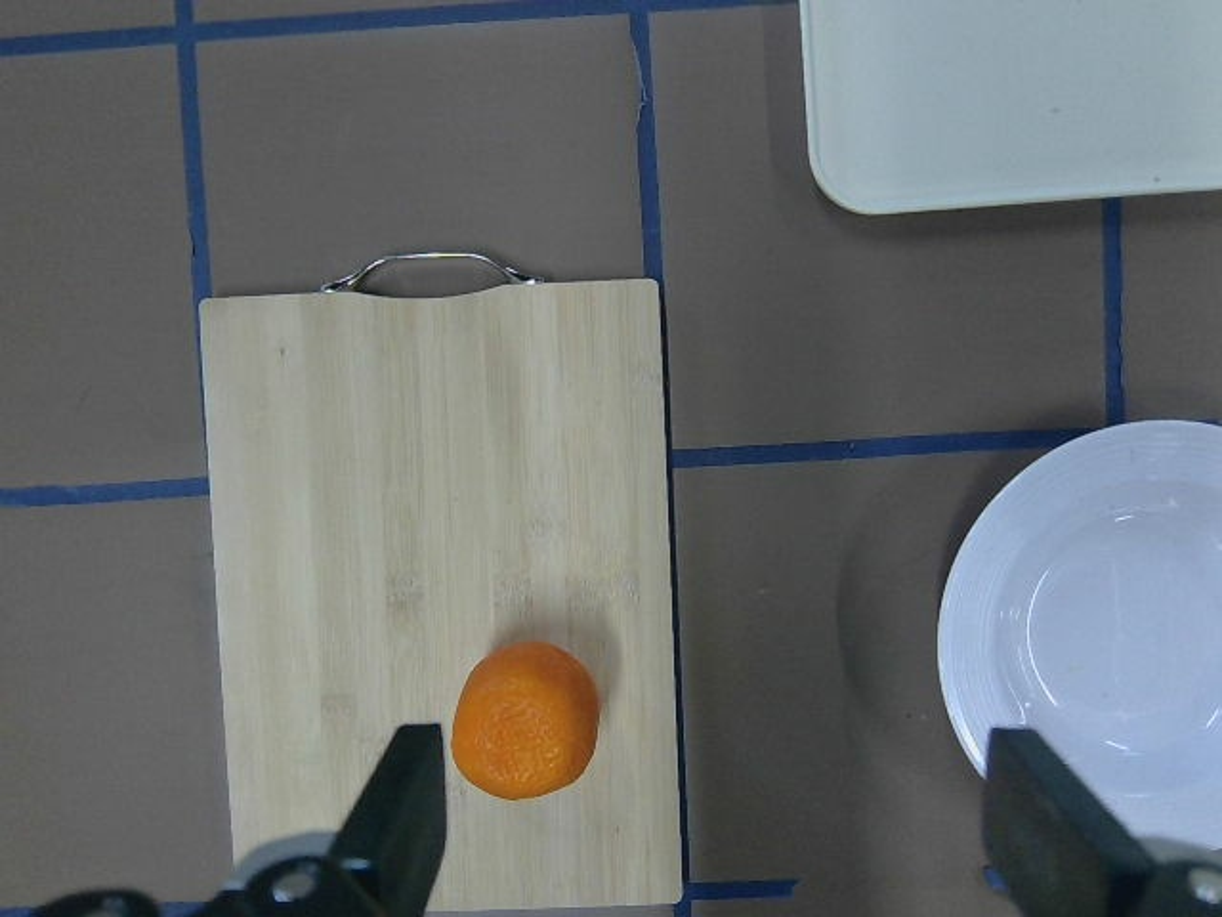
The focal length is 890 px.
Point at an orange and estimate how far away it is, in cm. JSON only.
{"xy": [526, 717], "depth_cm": 40.6}
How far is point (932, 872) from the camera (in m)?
0.48
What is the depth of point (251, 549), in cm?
47.0
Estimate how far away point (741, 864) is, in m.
0.48
